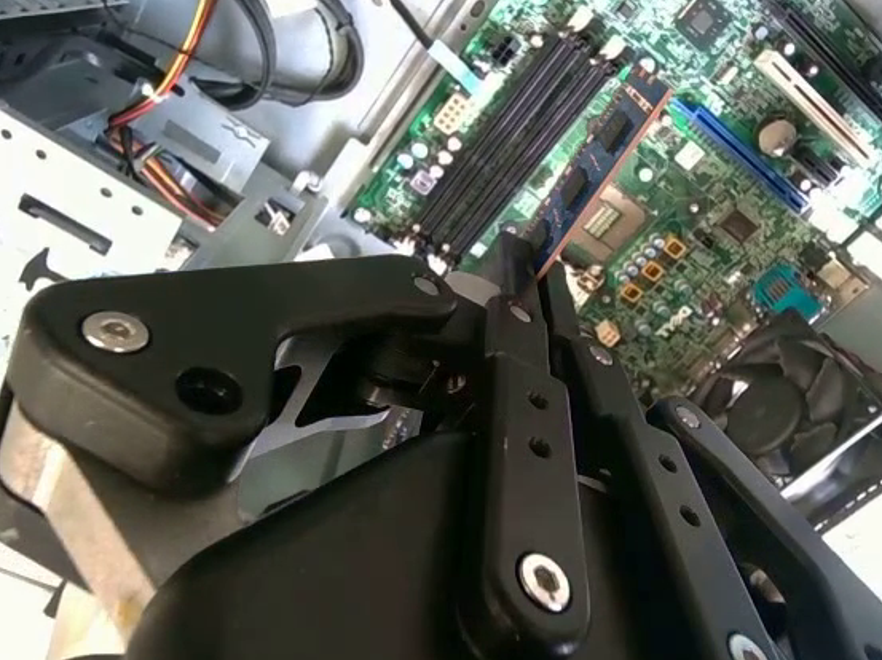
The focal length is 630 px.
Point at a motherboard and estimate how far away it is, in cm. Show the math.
Position in the image: (769, 128)
Endpoints: (487, 17), (865, 284)
Apparent span = √((865 - 487)² + (284 - 17)²) = 463 px
Physical span ≈ 25.1 cm
Distance = focal length × physical span / apparent span = 630 × 25.1 / 463 = 34.2 cm
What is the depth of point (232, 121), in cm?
28.7
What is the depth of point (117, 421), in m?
0.063
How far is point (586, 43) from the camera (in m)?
0.309
